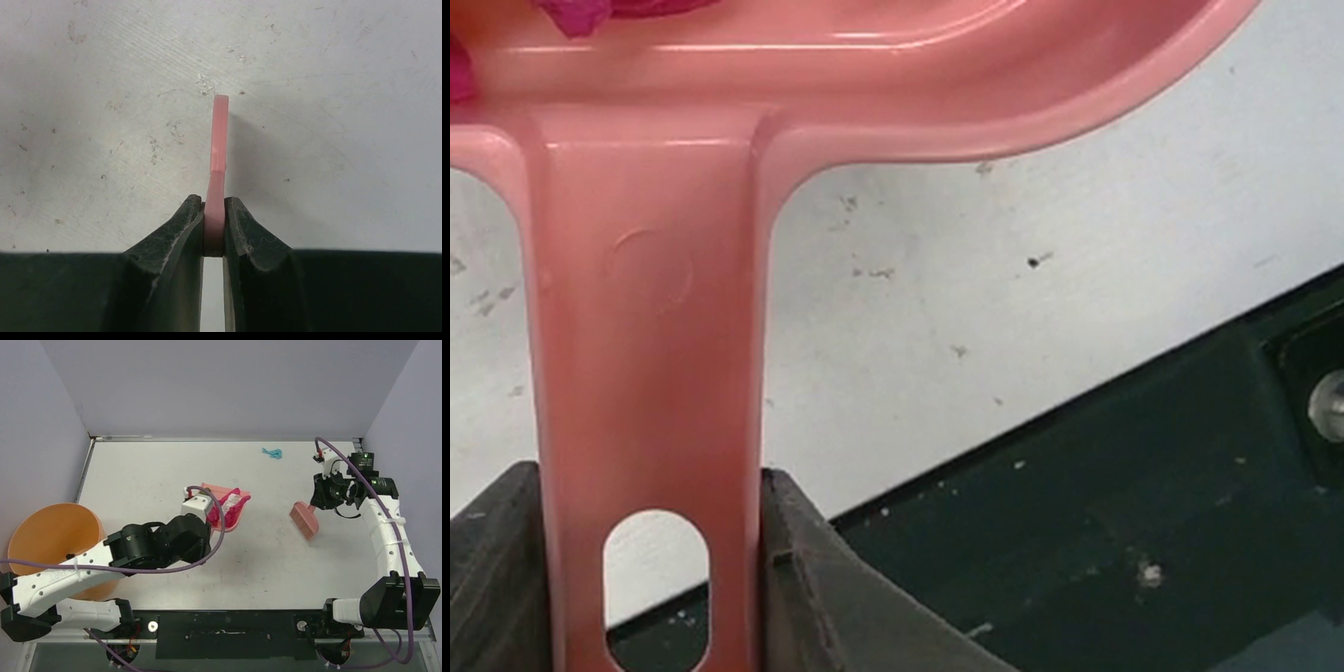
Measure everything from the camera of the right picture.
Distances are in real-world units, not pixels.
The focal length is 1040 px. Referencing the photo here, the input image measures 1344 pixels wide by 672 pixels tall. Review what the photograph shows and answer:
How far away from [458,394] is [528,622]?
289 millimetres

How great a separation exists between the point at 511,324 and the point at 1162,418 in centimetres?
26.3

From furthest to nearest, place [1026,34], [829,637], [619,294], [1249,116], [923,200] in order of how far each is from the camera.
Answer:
[1249,116] > [923,200] > [1026,34] > [619,294] > [829,637]

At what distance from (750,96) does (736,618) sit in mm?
59

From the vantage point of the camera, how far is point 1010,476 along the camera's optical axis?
426mm

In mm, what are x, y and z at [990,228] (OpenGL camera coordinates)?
(34, 41, -414)

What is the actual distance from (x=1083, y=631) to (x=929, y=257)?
0.545 feet

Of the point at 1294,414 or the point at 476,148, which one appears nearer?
the point at 476,148

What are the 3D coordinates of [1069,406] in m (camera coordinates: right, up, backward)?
(0.066, -0.028, -0.433)

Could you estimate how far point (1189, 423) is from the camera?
45.3 cm

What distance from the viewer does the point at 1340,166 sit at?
1.542 feet

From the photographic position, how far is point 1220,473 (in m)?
0.459

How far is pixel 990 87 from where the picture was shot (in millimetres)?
120

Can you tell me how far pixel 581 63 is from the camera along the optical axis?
12.1 centimetres

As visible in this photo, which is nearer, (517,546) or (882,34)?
(517,546)

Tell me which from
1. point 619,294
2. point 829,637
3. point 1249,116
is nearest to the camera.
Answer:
point 829,637

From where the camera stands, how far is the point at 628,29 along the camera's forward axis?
123 millimetres

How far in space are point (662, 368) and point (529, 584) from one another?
0.094 feet

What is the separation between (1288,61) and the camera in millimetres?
457

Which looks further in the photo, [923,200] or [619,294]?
[923,200]

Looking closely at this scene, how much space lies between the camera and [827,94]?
12.0 cm

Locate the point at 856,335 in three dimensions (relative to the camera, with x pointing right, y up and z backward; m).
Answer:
(-0.017, 0.000, -0.397)

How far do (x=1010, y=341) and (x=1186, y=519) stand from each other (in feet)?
0.360
